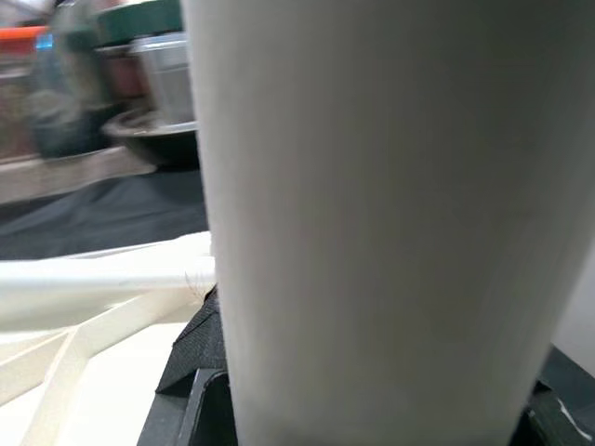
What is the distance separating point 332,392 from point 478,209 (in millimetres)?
36

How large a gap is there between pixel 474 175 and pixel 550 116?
1.0 centimetres

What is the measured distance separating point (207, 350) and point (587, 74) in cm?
6.6

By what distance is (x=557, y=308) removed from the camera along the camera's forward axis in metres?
0.055

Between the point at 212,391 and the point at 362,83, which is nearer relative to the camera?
the point at 362,83

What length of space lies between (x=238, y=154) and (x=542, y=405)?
0.211 feet

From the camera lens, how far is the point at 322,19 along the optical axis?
4.0 centimetres

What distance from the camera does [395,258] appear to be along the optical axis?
0.157ft

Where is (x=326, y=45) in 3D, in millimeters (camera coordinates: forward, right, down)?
(41, 3, -19)

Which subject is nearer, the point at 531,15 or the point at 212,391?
the point at 531,15

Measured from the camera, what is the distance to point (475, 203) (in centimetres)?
4.5

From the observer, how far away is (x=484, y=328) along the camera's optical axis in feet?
0.170

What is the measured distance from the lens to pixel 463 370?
55 mm

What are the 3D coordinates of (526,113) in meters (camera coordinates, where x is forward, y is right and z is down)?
(0.041, 0.025, -0.012)

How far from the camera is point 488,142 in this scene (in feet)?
0.138

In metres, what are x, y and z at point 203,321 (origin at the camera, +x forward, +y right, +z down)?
(0.073, -0.019, 0.020)

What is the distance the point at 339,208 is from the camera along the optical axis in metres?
0.047

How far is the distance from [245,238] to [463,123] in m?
0.032

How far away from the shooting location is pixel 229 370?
63mm

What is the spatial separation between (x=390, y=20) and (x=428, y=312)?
3.6cm
